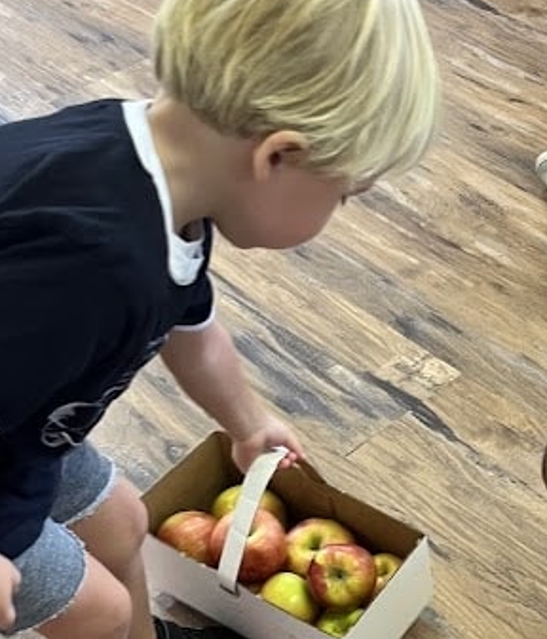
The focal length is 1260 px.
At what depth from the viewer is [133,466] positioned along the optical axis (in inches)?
69.2

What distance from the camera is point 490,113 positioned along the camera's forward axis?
2.31m

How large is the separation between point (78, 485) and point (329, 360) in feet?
2.36

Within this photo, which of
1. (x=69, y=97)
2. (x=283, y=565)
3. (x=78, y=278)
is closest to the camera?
(x=78, y=278)

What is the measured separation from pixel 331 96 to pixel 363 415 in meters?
0.98

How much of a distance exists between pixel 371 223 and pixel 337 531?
77 centimetres

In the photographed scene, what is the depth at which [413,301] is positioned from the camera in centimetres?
195

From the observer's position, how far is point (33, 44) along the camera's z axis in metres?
2.65

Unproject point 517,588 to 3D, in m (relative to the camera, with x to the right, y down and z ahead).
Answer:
(0.30, 0.33, 1.53)

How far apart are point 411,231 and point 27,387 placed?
131cm

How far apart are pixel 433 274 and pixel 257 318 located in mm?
291

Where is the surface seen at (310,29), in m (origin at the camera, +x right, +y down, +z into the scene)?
(0.03, -0.19, 0.84)

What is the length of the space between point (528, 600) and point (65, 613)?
64 cm

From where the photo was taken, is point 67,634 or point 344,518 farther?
point 344,518

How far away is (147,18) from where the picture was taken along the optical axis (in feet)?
8.85

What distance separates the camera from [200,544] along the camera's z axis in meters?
1.47

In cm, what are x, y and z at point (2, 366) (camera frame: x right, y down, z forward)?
(-18, 3, 84)

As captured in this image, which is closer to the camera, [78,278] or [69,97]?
[78,278]

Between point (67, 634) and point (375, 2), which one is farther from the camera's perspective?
point (67, 634)

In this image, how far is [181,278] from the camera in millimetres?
920

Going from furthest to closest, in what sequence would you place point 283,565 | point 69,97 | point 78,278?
1. point 69,97
2. point 283,565
3. point 78,278

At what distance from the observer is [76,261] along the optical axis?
0.84m

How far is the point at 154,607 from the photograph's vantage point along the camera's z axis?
157 centimetres
